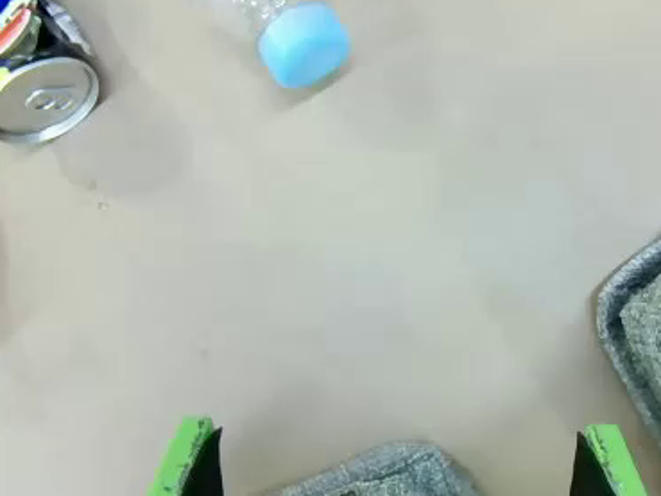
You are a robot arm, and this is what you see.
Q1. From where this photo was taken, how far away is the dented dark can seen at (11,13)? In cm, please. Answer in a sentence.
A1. It's roughly 25.2 cm from the lens.

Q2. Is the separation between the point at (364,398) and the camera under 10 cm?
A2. no

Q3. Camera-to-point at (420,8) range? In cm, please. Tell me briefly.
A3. About 25.4 cm.

